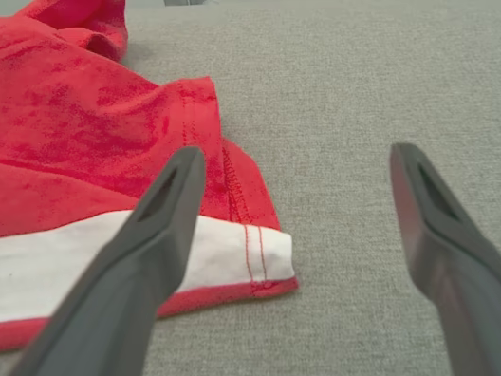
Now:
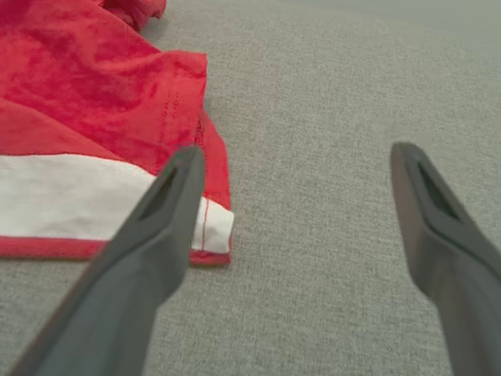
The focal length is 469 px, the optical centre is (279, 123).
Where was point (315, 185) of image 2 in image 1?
[308, 202]
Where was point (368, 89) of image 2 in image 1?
[348, 78]
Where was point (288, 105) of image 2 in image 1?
[265, 117]
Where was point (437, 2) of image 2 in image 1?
out of view
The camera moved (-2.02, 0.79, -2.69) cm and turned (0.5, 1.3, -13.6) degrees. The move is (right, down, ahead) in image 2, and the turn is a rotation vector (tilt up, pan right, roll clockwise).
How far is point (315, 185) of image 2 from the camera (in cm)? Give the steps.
Match in image 1: (308, 202)
Lens distortion: small
Corrected for the turn = (308, 202) rotated by (-0.5, -1.3, 13.6) degrees = (278, 209)
Shift in x = 278 - 315 = -37 px
Pixels from centre = 278 - 279 = -1 px
Depth = (focal length * move right - pixels from centre * move ahead) / shift = (469 * (-2.02) - (-1) * (-2.69)) / (-37) = (-947.38 - 2.69) / (-37) = -950.07 / (-37) = 25.7 cm
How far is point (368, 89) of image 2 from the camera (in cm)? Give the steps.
Match in image 1: (348, 78)
Lens distortion: small
Corrected for the turn = (348, 78) rotated by (-0.5, -1.3, 13.6) degrees = (345, 98)
Shift in x = 345 - 368 = -23 px
Pixels from centre = 345 - 279 = 66 px
Depth = (focal length * move right - pixels from centre * move ahead) / shift = (469 * (-2.02) - 66 * (-2.69)) / (-23) = (-947.38 - (-177.54)) / (-23) = -769.84 / (-23) = 33.5 cm
